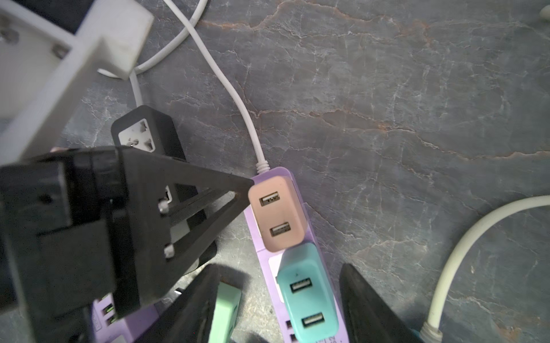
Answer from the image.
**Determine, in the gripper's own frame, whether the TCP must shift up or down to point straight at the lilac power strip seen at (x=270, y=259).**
down

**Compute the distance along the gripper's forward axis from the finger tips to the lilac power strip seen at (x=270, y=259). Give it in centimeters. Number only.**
4.8

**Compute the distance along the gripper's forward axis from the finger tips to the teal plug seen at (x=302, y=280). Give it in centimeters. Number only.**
1.1

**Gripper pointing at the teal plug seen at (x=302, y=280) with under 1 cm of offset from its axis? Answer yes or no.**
No.

